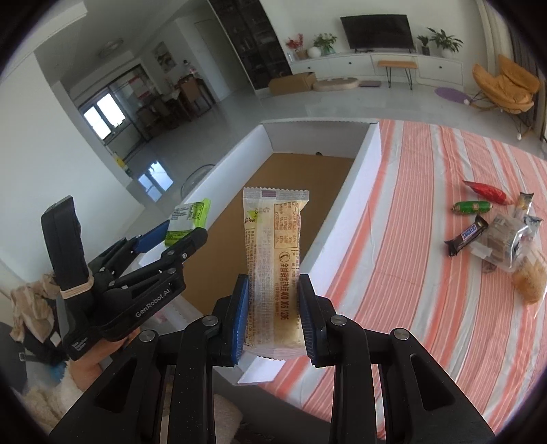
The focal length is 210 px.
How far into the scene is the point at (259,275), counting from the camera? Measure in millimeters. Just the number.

116

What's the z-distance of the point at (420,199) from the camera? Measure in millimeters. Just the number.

314

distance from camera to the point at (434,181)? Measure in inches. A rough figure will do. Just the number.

13

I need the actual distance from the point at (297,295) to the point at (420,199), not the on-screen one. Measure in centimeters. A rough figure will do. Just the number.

34

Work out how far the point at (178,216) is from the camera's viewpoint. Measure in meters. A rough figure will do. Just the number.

0.23

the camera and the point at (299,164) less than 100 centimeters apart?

Yep.

